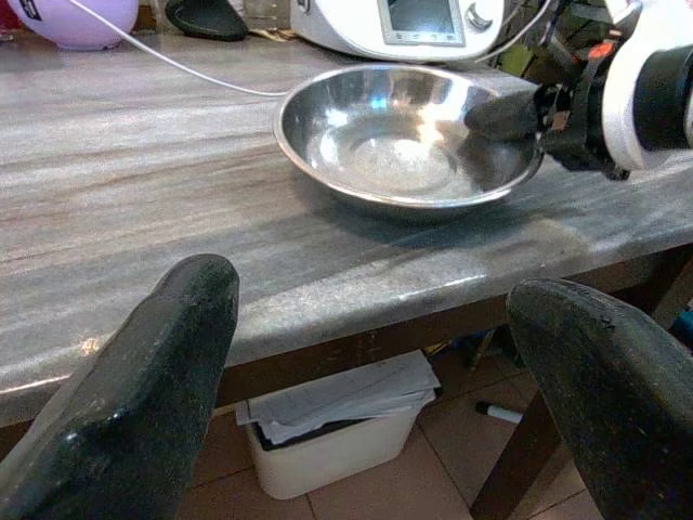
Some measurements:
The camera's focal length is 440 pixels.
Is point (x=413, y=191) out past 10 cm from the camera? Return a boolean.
true
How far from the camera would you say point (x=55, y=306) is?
16.8 cm
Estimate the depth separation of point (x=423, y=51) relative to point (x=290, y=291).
35.2 cm
